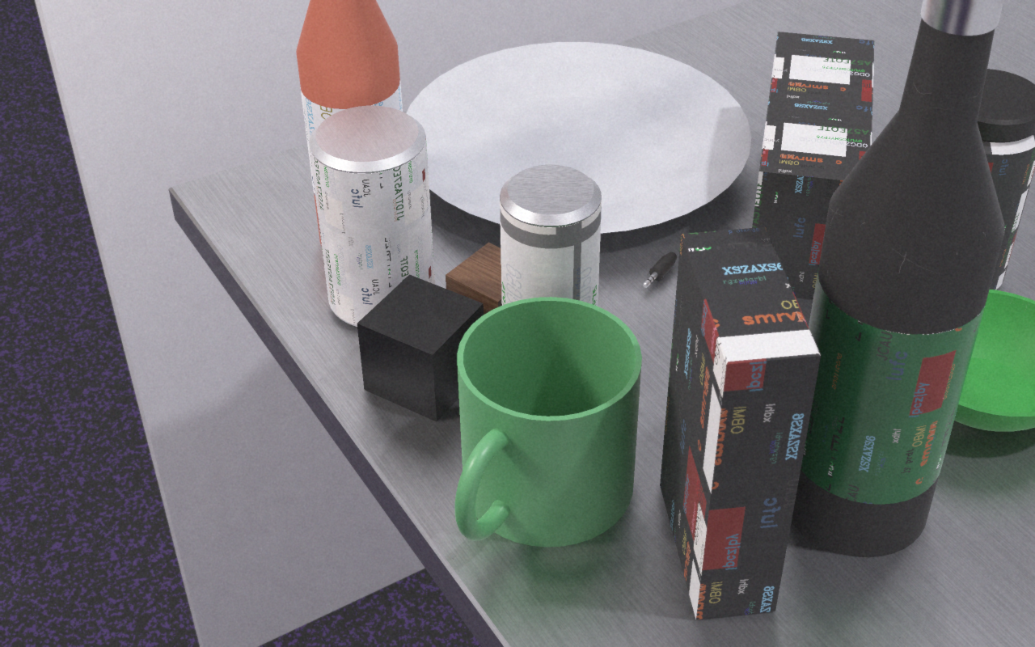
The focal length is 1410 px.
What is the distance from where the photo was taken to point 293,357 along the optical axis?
835mm

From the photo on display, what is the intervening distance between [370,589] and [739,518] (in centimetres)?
114.5

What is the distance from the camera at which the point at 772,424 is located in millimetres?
602

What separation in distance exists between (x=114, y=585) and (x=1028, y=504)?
128.2 centimetres

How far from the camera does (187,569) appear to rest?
5.021 feet

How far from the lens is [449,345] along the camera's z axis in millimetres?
772

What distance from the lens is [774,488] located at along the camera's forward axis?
0.629 metres

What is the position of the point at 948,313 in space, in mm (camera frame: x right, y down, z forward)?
(187, -4, 611)

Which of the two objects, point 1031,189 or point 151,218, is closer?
point 1031,189

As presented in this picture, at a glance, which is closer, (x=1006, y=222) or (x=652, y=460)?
(x=652, y=460)

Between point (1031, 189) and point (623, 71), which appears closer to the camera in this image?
point (1031, 189)

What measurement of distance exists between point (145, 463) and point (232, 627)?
0.362 m

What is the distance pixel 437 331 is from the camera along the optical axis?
773 mm

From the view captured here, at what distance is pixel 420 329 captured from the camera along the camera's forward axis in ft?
2.539

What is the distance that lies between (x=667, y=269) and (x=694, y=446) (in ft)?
0.813

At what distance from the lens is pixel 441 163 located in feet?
3.155

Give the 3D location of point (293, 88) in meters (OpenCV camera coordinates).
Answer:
(-0.199, -0.209, 1.253)
